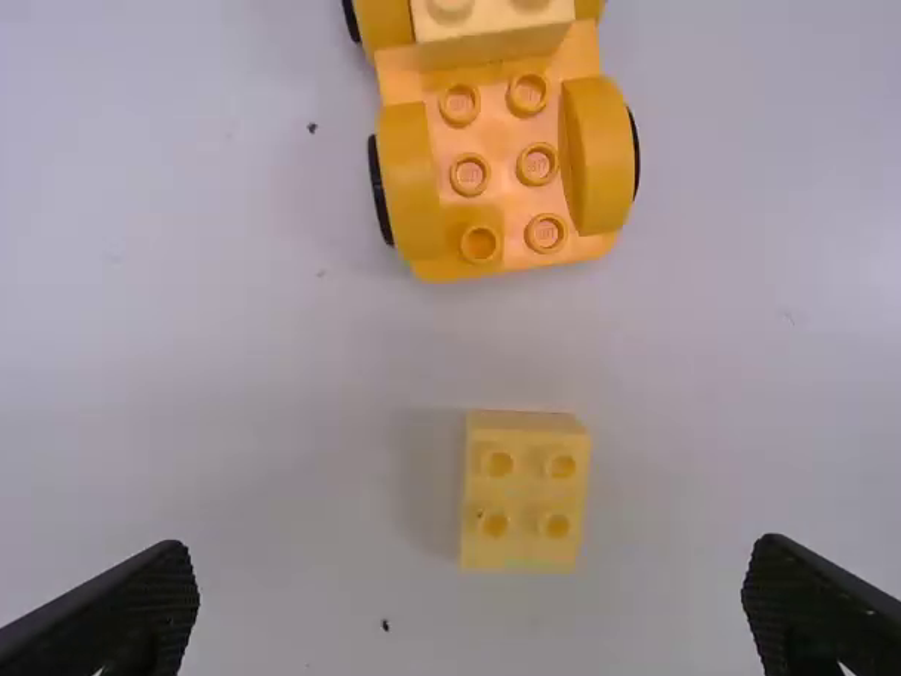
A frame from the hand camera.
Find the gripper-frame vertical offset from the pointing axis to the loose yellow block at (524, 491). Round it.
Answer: 2 centimetres down.
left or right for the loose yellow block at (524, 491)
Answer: Right.
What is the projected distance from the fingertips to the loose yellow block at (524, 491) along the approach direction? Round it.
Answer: 5 centimetres.
